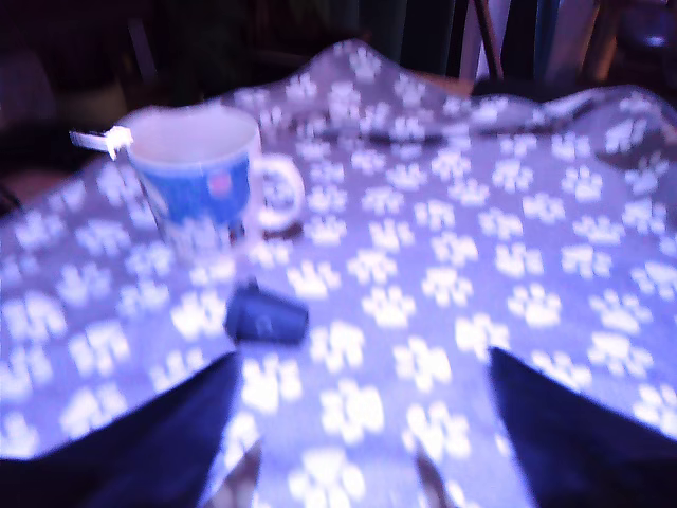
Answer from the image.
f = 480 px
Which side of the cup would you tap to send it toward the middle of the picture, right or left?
left
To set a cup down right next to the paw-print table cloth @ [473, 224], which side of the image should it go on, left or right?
right
